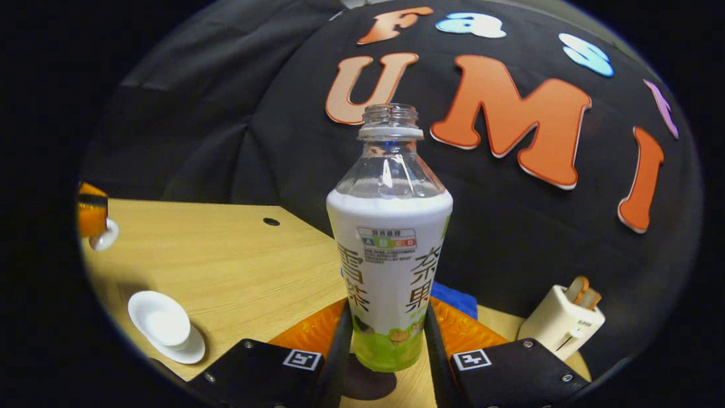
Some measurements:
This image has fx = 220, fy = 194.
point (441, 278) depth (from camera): 44.3 cm.
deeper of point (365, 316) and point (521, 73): Point (521, 73).
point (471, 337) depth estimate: 7.6 cm.
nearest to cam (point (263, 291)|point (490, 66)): Point (263, 291).
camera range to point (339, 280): 38.5 cm.
